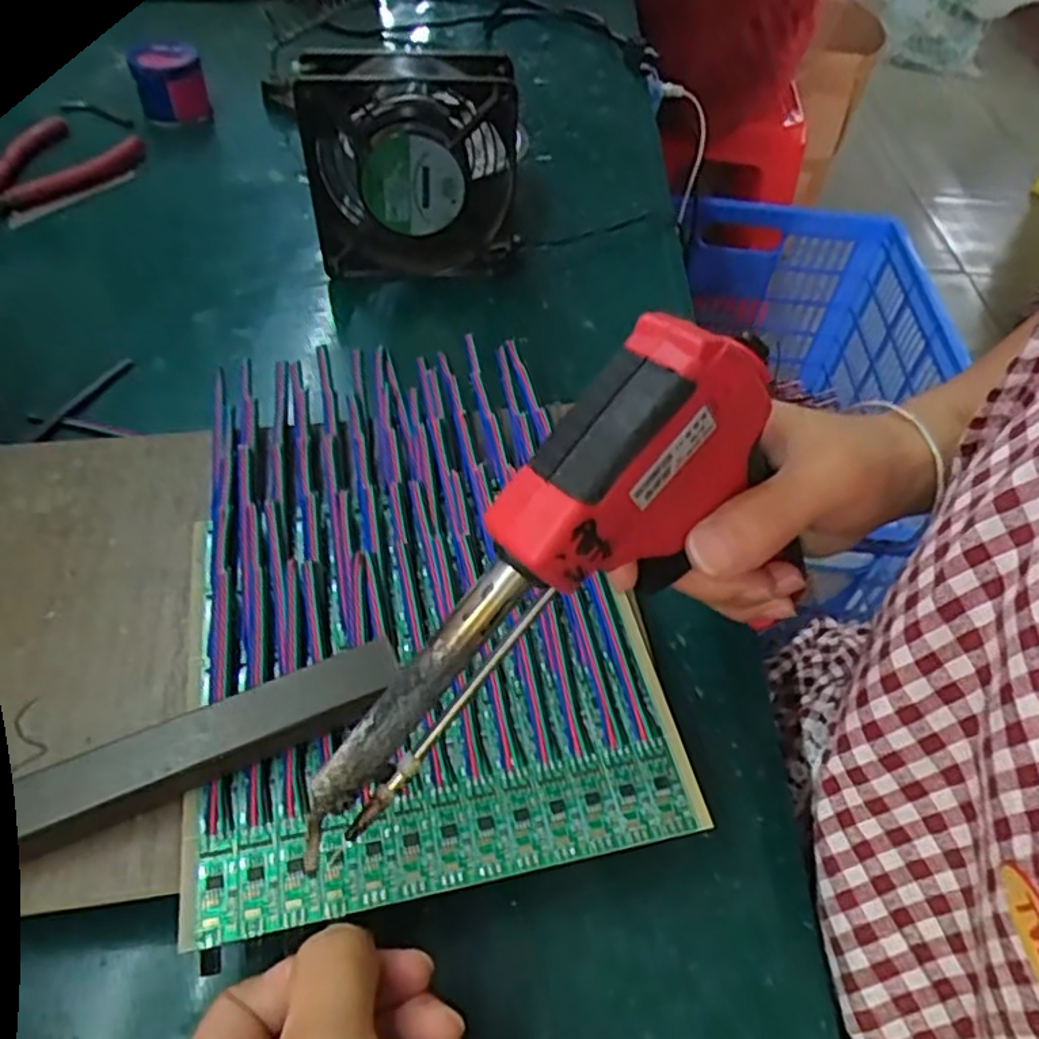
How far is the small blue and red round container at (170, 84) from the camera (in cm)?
61.1
